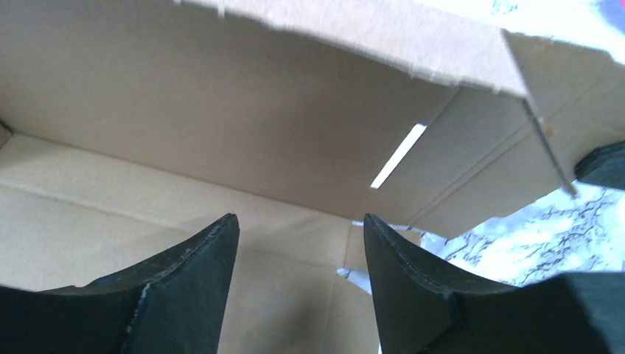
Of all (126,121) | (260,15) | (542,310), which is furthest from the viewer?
(126,121)

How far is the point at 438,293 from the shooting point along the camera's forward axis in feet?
0.200

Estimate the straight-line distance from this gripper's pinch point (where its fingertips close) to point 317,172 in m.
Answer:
0.024

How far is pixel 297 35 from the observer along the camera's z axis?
91mm

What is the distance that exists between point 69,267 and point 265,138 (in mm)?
119

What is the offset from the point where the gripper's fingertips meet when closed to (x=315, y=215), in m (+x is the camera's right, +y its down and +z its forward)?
(0.007, 0.002, 0.037)

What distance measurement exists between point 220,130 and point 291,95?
0.042m

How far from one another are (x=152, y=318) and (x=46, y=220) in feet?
0.457

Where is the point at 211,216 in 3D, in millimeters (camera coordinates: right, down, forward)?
(-58, 20, 176)

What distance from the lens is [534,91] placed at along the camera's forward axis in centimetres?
9.9

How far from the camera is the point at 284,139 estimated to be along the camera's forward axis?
0.134 m

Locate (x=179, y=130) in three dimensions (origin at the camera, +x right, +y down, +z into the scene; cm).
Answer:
(-6.1, -2.2, 14.3)

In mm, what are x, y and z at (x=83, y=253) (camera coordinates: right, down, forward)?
(-117, 37, 159)

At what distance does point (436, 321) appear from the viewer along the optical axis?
6.2 cm

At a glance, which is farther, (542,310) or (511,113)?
(511,113)

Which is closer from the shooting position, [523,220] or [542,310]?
[542,310]

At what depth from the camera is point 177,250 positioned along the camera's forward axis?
3.88 inches

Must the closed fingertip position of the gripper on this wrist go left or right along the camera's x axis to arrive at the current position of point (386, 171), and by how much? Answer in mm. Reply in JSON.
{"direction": "right", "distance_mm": 39}

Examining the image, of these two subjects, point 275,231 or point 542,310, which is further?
point 275,231

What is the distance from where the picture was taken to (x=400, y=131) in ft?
0.386

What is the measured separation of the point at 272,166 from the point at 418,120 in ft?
0.238

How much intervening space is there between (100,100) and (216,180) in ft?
0.216

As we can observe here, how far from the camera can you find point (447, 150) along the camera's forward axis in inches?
4.81

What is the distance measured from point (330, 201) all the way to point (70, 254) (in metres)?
0.135

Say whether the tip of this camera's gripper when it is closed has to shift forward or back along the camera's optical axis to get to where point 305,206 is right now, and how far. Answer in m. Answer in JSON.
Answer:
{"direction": "forward", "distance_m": 0.038}

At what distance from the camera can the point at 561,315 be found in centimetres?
3.6

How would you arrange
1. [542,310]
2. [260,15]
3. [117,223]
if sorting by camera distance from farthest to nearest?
[117,223]
[260,15]
[542,310]
